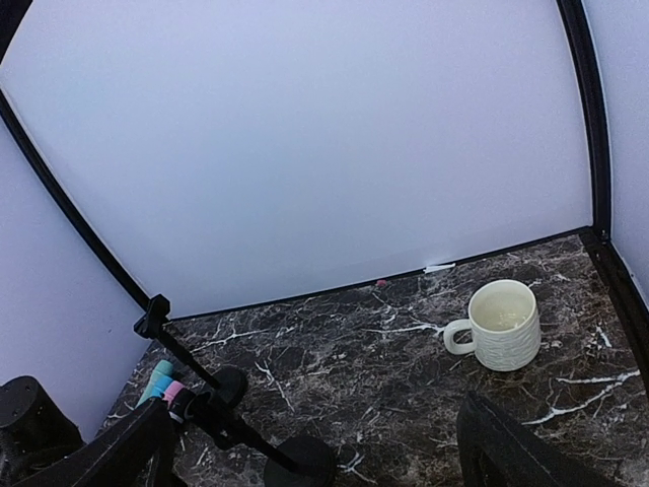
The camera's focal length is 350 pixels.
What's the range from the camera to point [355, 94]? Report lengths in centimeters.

51.1 cm

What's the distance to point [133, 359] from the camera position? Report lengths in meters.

0.923 m

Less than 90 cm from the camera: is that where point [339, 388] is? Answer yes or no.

yes

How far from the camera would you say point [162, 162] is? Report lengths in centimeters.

67.8 cm

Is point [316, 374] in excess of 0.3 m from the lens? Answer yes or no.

yes

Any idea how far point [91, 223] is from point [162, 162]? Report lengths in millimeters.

391 mm

